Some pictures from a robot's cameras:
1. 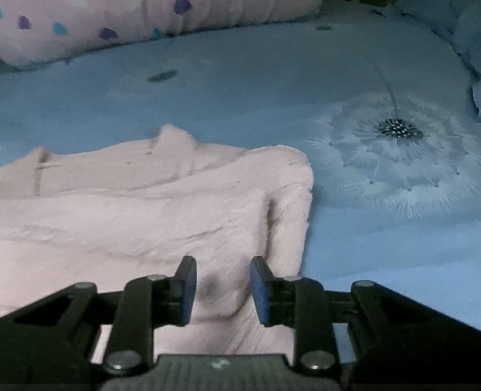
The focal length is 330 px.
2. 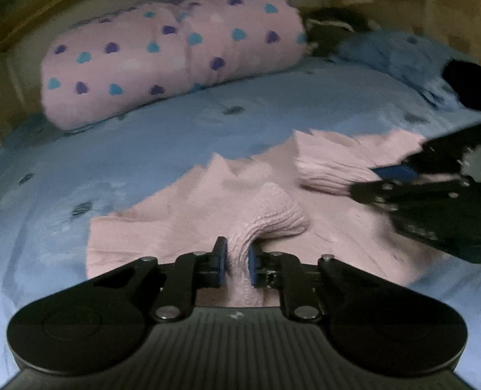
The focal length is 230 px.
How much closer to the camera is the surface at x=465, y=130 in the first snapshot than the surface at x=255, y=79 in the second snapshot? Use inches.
15.0 inches

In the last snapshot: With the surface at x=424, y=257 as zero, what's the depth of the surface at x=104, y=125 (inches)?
17.9 inches

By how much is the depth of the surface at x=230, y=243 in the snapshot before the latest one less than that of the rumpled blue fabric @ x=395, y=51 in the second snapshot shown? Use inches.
14.5 inches

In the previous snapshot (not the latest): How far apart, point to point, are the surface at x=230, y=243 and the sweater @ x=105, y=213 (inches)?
4.1 inches

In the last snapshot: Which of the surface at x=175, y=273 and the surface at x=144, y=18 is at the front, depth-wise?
the surface at x=175, y=273

